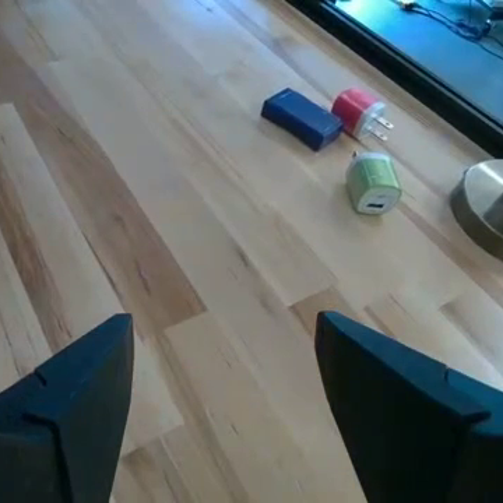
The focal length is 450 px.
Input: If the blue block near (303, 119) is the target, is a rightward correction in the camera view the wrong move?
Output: no
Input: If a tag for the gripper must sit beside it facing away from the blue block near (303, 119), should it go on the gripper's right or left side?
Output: left
